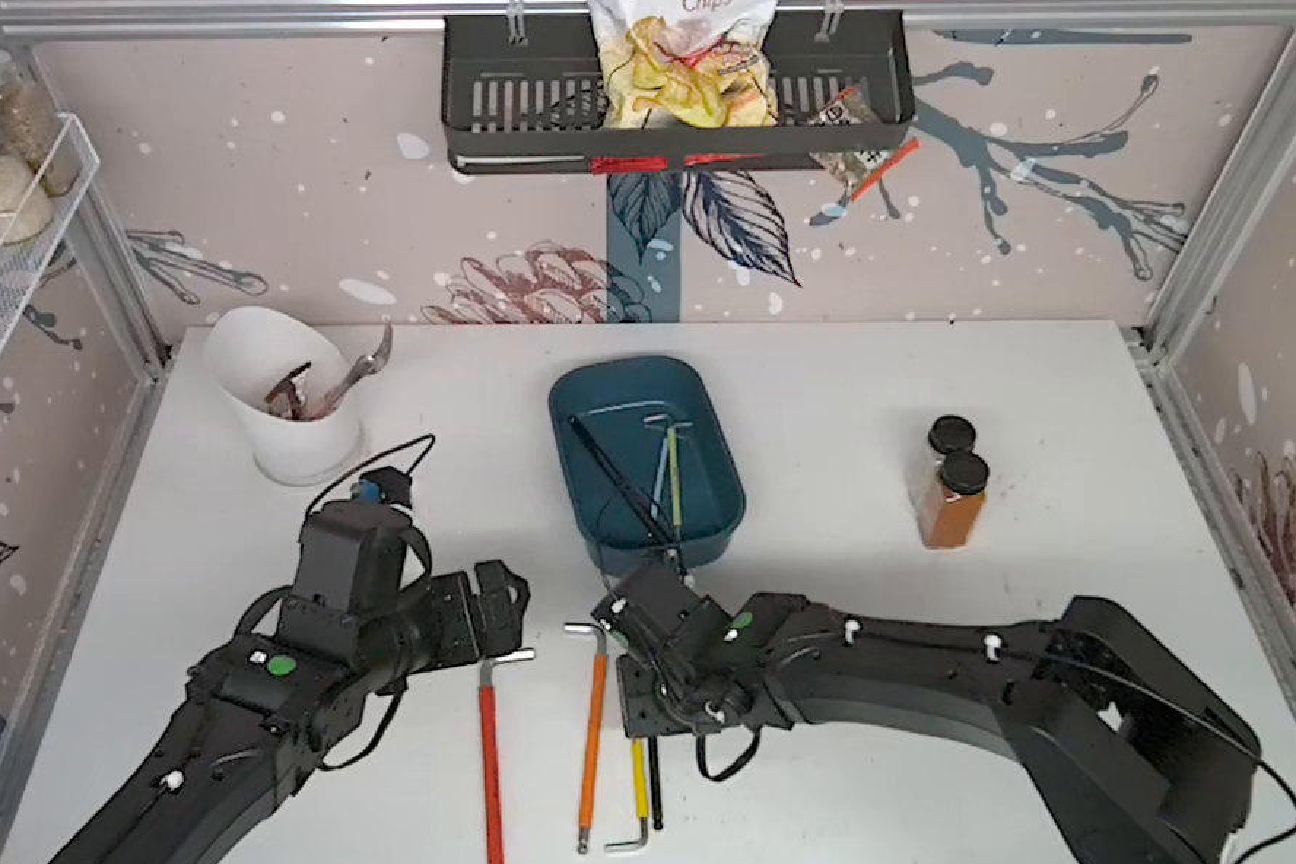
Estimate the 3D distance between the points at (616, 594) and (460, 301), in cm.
59.4
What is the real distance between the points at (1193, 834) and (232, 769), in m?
0.46
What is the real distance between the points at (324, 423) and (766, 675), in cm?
56.4
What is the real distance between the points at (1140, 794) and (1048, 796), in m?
0.04
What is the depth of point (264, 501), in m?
1.10
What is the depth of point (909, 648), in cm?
59.3
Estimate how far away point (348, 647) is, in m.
0.63
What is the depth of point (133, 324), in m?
1.22
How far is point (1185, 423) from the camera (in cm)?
121.9
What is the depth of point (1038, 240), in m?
1.21
